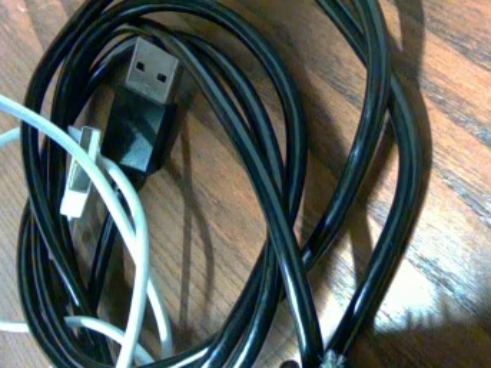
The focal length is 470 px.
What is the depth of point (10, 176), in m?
0.176
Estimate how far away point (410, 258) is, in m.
0.088
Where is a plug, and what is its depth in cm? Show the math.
Location: (142, 115)
Edges: (113, 104), (174, 119)
Size in pixels = √((174 − 113)² + (119 − 104)²) = 63 px
Physical size ≈ 1.6 cm
Depth = focal length × physical size ÷ size in pixels = 470 × 1.6 ÷ 63 = 11.9 cm
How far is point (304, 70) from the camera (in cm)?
10.1
